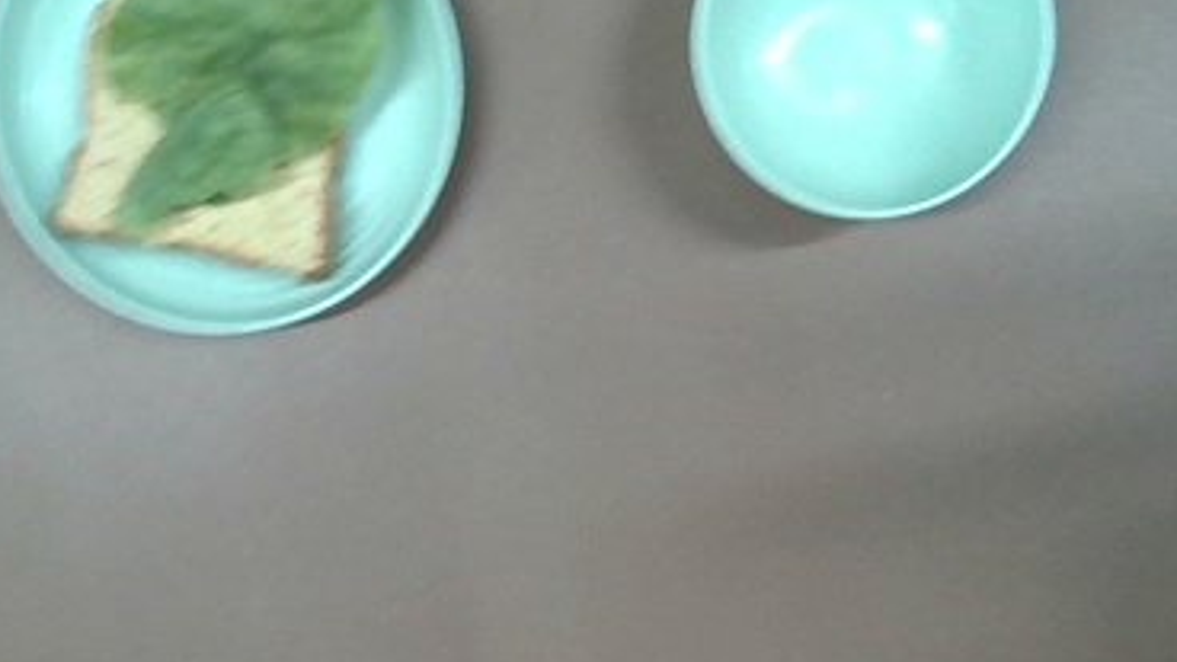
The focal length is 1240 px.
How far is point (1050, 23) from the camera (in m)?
0.468
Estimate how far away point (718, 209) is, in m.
0.531
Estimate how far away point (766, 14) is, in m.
0.502
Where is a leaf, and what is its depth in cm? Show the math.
Location: (244, 36)
Opposite edges: (106, 68), (382, 31)
Apparent span = sqrt((382 - 106)**2 + (68 - 31)**2) = 278 px
Real span ~ 11.4 cm
Distance from the camera = focal length * real span / apparent span = 1240 * 11.4 / 278 = 50.8 cm
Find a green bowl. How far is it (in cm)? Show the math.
Location: (877, 14)
Opposite edges: (692, 36), (1053, 36)
Apparent span = 1053 - 692 = 361 px
Real span ~ 13.8 cm
Distance from the camera = focal length * real span / apparent span = 1240 * 13.8 / 361 = 47.4 cm
